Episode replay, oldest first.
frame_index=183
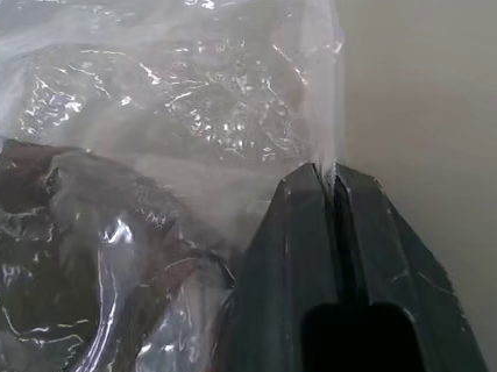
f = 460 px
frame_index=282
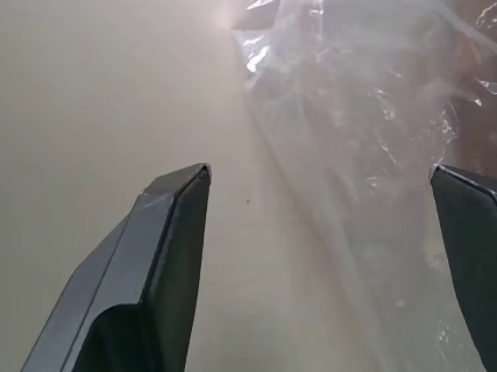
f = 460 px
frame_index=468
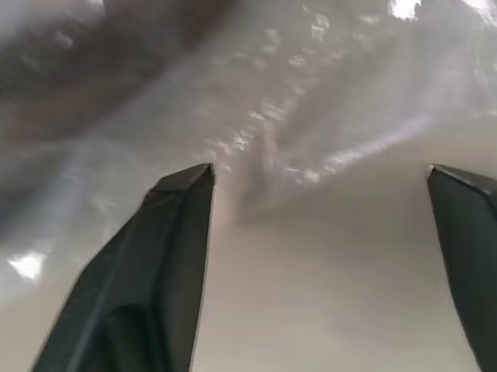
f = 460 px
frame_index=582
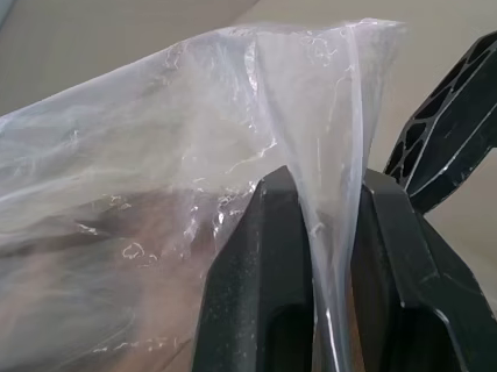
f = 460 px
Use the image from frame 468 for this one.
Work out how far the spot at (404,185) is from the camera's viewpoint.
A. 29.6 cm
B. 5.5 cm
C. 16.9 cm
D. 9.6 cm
D. 9.6 cm
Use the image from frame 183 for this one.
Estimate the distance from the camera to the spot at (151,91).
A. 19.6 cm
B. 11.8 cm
B. 11.8 cm
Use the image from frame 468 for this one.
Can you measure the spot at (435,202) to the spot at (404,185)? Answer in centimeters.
0.8 cm.
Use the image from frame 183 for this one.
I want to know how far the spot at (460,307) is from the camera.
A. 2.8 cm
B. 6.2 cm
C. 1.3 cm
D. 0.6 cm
B. 6.2 cm
